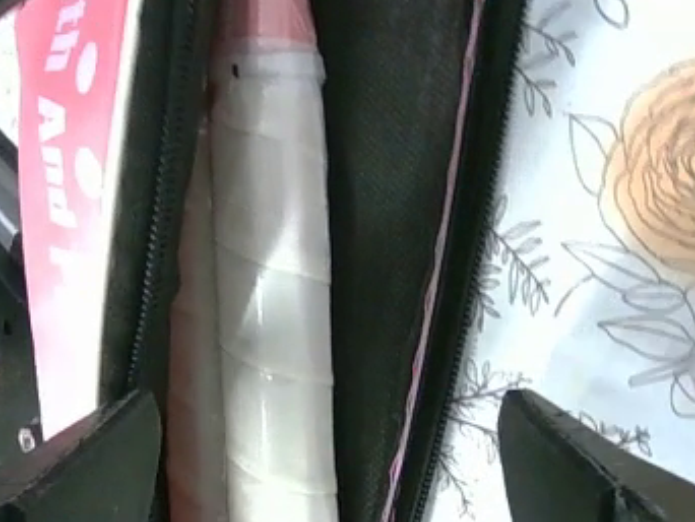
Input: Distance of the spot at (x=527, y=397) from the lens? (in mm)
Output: About 138mm from the camera.
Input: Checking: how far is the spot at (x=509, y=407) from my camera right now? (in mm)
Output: The depth is 145mm.
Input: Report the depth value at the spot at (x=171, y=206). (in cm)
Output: It's about 14.5cm away.
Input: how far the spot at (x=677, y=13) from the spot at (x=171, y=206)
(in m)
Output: The distance is about 0.097m.
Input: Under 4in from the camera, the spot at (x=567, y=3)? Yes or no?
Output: no
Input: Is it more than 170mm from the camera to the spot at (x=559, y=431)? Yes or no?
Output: no
